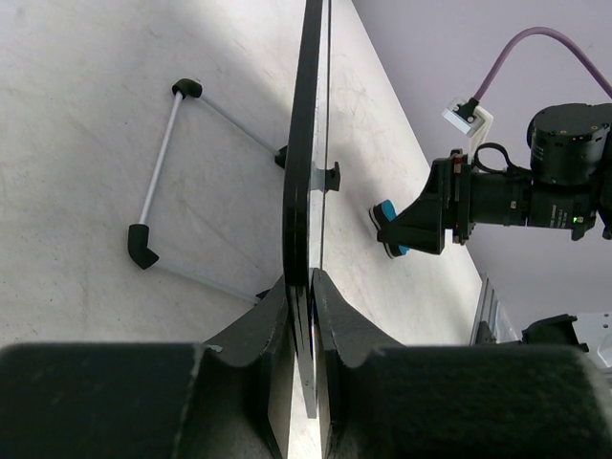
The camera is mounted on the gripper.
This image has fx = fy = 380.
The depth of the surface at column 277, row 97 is 39.3 centimetres.
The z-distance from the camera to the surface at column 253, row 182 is 31.3 centimetres.
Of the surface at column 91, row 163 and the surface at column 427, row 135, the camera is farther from the surface at column 427, row 135.
